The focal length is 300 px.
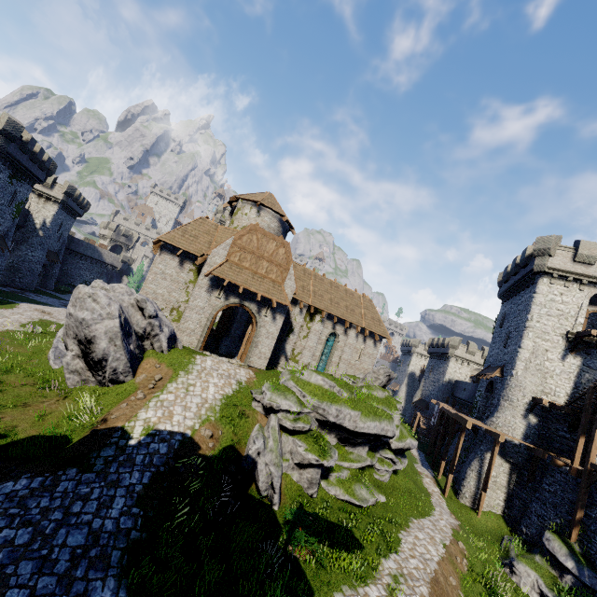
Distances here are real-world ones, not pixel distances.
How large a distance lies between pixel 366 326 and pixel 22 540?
80.9 feet

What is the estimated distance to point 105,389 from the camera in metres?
14.7

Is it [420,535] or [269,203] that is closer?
[420,535]

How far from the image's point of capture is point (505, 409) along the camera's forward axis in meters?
24.2

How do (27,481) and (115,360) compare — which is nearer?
(27,481)

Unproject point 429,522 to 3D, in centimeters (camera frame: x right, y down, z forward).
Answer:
(724, 1239, 1648)

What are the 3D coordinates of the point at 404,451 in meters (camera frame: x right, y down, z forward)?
(8.07, 11.63, 22.77)

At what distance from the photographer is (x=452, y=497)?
22.5 metres

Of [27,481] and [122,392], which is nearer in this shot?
[27,481]

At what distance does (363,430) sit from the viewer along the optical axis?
55.0 ft

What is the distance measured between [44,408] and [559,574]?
26.1 m

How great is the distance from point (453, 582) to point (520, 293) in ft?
83.9

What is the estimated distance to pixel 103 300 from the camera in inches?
551

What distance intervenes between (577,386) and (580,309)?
617 cm

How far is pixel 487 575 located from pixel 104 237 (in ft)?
271

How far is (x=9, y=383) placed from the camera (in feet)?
44.9

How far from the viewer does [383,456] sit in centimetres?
1973

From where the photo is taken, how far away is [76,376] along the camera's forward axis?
586 inches

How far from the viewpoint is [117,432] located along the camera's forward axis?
1083 cm

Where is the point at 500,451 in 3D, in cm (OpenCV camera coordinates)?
(1553, 1173, 2295)

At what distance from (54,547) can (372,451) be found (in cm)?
1747

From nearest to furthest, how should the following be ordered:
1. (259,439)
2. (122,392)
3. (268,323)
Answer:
(259,439)
(122,392)
(268,323)

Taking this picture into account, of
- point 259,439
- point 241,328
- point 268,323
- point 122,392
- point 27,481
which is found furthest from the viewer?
point 241,328
